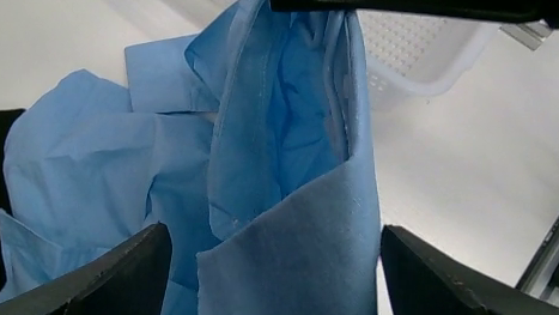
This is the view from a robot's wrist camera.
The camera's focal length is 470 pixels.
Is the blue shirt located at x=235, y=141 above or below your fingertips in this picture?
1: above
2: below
1
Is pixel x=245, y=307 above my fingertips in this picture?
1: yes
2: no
2
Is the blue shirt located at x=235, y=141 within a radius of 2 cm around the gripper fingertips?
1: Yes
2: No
2
